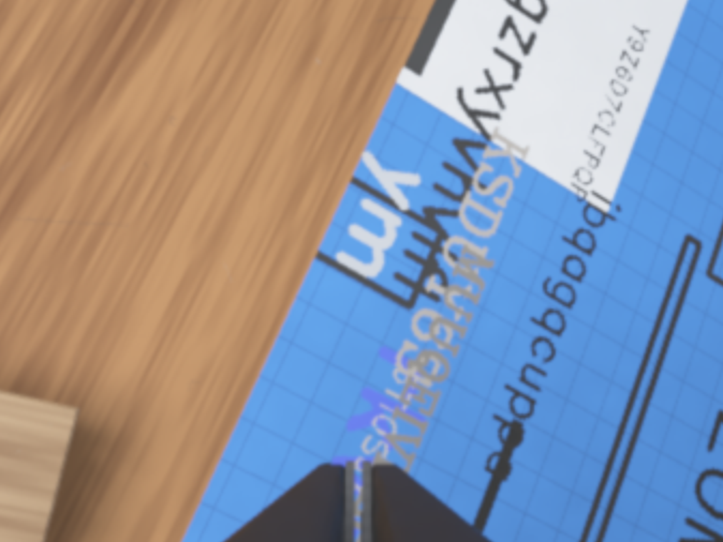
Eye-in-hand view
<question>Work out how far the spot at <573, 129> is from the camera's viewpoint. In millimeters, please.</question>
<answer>358 mm.</answer>
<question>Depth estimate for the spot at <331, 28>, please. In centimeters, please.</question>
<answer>33.0 cm.</answer>
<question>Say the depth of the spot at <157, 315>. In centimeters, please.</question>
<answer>29.7 cm.</answer>
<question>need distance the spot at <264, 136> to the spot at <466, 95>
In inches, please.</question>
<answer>2.8 in.</answer>
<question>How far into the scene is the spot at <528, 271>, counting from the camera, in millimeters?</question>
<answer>343 mm.</answer>
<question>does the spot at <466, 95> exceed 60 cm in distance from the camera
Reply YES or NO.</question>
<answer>NO.</answer>
